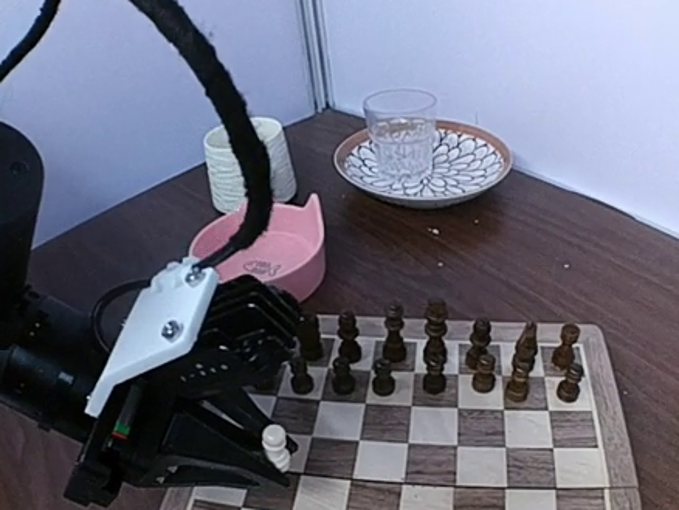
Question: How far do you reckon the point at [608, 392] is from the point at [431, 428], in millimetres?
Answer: Roughly 128 millimetres.

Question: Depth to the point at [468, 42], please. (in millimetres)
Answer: About 627 millimetres from the camera.

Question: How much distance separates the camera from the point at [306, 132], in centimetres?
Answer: Depth: 77.9 centimetres.

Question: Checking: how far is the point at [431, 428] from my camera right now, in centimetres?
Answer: Maybe 31.7 centimetres.

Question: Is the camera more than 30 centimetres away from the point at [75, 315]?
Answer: no

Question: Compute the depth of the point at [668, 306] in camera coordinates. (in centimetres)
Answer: Somewhere near 41.4 centimetres.

